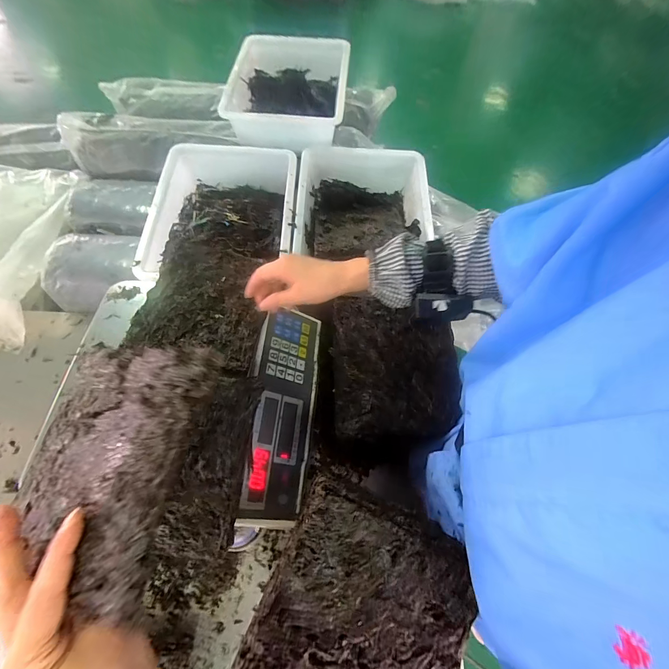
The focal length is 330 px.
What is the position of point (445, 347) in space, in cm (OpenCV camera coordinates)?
(16.5, 1.9, 49.6)

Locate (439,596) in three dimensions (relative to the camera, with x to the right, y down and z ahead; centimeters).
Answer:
(9.6, 23.9, 30.3)

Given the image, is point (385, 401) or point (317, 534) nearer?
point (317, 534)

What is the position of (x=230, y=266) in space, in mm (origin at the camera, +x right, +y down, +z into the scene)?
(-164, -107, 526)

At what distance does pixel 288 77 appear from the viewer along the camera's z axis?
32.33 inches

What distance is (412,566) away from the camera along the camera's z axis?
31.0cm

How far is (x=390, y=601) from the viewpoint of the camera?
0.304 metres

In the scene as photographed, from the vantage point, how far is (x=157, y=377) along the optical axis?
0.263 meters

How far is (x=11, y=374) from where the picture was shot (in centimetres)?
70.7

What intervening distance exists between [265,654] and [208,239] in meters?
0.627

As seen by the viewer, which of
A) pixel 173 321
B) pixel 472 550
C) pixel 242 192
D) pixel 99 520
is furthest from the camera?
pixel 242 192

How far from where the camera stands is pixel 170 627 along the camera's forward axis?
539 mm

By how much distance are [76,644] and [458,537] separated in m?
0.340

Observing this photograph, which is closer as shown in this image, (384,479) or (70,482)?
(70,482)

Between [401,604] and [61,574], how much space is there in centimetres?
26.8

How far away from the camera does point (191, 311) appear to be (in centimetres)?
48.5

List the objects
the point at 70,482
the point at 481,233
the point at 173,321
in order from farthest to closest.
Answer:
1. the point at 173,321
2. the point at 481,233
3. the point at 70,482

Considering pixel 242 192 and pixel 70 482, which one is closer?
pixel 70 482

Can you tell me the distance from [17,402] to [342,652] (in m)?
0.785

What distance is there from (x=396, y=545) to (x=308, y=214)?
2.048 feet

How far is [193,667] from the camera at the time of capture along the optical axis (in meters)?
0.521

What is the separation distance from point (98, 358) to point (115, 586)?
175mm

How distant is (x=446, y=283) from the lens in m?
0.391
